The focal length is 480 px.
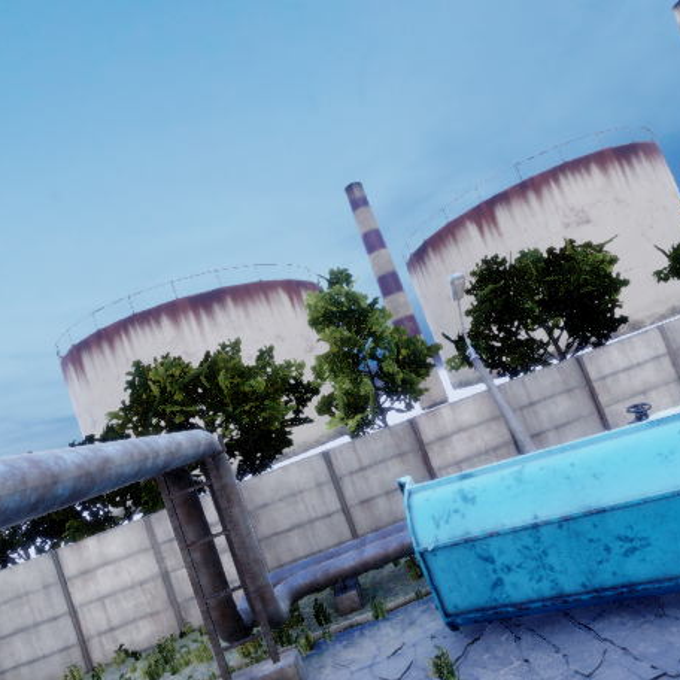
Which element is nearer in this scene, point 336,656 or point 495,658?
point 495,658

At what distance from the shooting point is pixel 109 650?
1390cm

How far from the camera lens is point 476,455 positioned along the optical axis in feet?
48.3

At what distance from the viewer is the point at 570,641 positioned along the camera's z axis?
718 cm

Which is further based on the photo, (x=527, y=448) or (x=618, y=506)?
(x=527, y=448)

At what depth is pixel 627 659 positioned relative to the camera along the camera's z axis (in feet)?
20.7

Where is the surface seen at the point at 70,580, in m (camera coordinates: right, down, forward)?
(-8.10, 7.33, 14.21)

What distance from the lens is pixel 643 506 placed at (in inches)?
268

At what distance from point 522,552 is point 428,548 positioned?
154cm

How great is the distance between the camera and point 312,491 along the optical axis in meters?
14.5

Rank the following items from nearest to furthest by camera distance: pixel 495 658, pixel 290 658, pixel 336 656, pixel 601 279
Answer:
pixel 495 658 < pixel 290 658 < pixel 336 656 < pixel 601 279

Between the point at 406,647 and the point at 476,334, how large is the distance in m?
13.0

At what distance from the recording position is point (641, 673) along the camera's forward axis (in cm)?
594

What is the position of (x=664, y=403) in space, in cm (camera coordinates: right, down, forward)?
(1048, 211, 1496)

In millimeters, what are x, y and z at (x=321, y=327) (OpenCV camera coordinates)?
(-839, -480, 22482)

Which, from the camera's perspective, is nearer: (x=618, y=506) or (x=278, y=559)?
(x=618, y=506)

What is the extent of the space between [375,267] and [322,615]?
2733 inches

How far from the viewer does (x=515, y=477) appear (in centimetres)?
809

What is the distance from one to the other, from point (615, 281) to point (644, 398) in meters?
6.01

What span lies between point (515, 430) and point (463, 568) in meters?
6.74

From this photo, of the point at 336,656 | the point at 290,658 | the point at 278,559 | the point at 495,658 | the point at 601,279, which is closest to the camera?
the point at 495,658

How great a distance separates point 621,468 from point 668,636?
7.98ft

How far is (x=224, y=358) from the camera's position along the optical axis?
1790 centimetres
